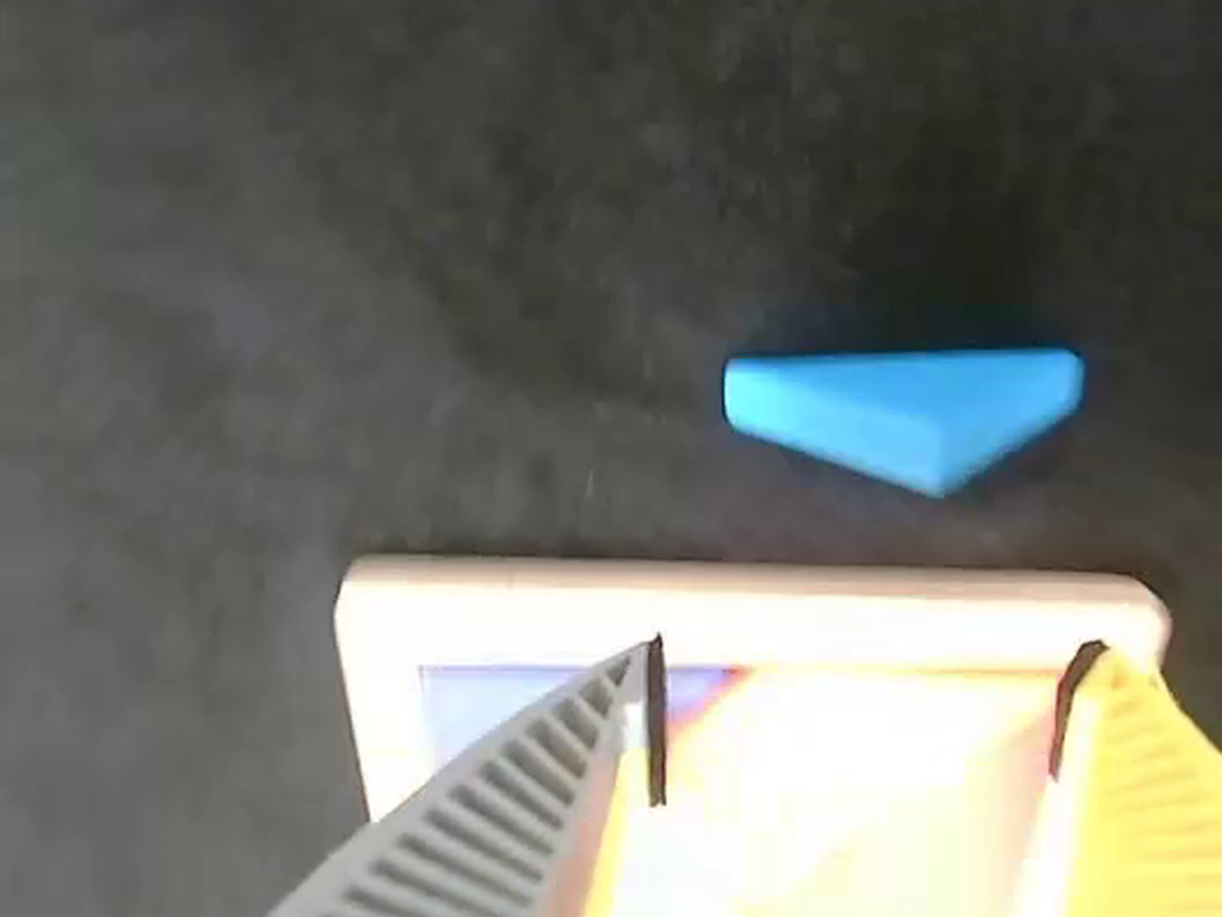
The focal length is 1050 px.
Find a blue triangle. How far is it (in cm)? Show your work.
Pixel: (906, 413)
Edges: (733, 426), (1061, 420)
Size in pixels = sqrt((1061 - 733)**2 + (426 - 420)**2) = 328 px
Physical size ~ 4.4 cm
Distance from the camera = focal length * physical size / size in pixels = 1050 * 4.4 / 328 = 14.1 cm
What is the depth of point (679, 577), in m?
0.154
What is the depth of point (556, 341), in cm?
13.5
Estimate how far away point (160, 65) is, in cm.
11.8
